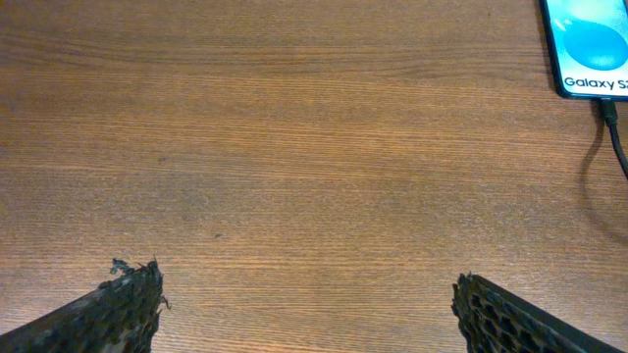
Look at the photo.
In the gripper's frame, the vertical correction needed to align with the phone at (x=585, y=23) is 2.8 inches up.
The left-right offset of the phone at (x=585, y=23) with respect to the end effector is 10.3 inches to the right.
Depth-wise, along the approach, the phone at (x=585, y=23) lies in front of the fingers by 10.6 inches.
